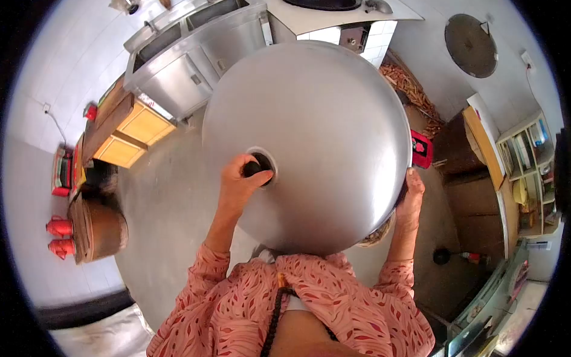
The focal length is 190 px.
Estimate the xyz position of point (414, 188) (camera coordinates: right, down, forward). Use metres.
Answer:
(0.259, 0.021, 0.310)

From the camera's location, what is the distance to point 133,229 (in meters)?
1.366

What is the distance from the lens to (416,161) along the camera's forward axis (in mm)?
1026

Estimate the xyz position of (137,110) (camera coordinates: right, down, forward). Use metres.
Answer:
(-1.043, -0.475, 0.931)

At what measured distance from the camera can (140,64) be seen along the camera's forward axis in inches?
28.81

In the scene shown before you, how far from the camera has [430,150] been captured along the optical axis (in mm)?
1017

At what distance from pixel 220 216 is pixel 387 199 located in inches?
11.80

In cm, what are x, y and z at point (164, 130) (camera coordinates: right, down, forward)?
(-108.1, -42.2, 136.5)

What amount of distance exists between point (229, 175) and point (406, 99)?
170.8 centimetres

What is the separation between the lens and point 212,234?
11.55 inches

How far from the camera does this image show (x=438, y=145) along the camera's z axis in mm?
1161

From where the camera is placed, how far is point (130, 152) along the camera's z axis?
1.359 meters

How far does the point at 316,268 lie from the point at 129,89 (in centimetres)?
138.2

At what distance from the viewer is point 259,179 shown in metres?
0.315

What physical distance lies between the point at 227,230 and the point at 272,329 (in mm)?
187

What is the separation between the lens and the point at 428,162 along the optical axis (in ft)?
3.337
